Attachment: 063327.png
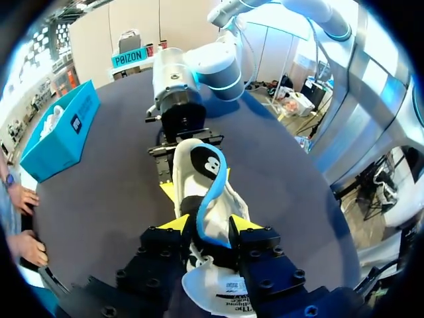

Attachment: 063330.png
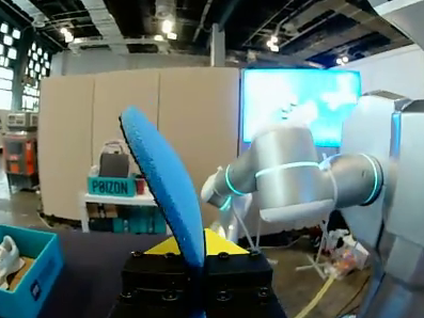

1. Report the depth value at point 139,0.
463.5 cm
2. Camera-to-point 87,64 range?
657.9 cm
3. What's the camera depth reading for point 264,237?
250.8 cm
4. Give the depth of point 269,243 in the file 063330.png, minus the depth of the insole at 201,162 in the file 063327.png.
227.4 cm
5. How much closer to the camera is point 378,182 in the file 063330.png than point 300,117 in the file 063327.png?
142.7 cm
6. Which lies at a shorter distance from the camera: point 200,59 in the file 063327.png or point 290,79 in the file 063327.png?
Point 200,59 in the file 063327.png
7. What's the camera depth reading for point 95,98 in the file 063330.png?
217.1 cm
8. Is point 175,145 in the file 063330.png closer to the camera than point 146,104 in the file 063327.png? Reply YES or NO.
NO
